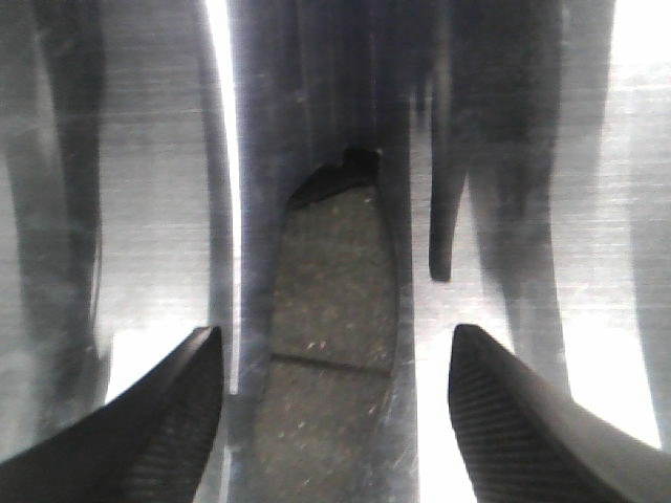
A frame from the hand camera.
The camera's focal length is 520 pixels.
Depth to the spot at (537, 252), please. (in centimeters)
about 14.9 cm
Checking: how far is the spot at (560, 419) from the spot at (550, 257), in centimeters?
about 7.6 cm
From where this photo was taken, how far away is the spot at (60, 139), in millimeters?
about 158 mm
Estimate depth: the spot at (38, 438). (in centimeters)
about 19.2 cm
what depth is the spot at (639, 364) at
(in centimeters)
about 15.1 cm
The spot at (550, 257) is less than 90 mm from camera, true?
no
